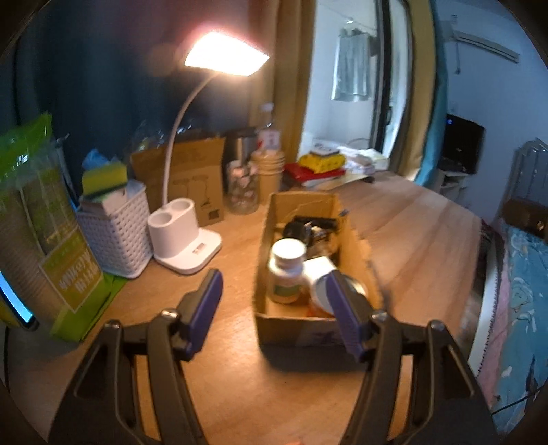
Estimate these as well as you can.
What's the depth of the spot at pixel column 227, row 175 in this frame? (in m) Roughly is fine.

0.41 metres.

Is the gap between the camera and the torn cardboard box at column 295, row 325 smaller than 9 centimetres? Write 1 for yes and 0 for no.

0

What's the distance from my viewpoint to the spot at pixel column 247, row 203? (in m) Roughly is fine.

0.43 metres.

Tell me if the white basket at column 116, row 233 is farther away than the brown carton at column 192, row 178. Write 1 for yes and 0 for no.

0

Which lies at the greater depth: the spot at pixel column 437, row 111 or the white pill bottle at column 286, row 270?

The spot at pixel column 437, row 111.

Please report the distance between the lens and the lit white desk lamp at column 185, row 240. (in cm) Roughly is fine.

32 centimetres.

